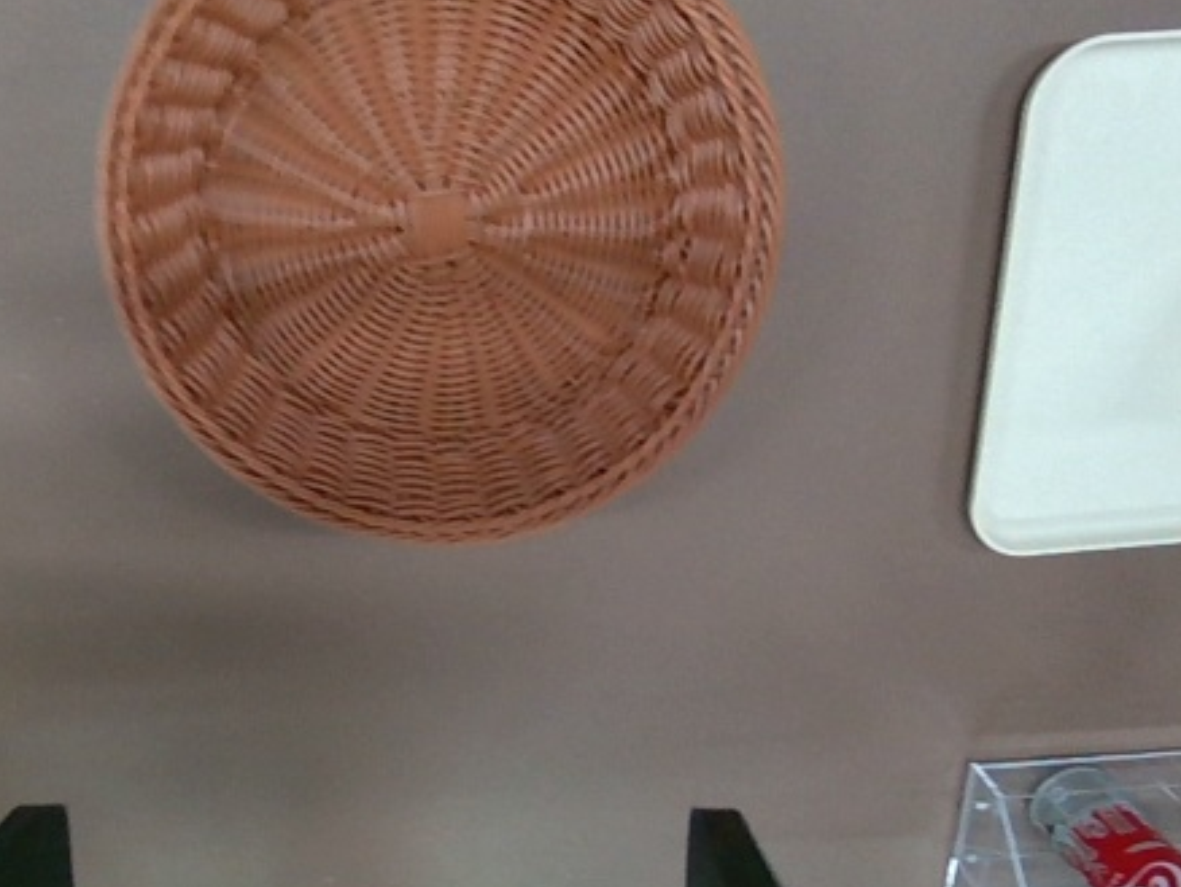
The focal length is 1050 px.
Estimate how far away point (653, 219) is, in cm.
48.9
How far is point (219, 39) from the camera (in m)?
0.433
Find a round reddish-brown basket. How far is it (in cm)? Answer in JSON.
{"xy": [443, 157], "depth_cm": 47.6}
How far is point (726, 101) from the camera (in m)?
0.433
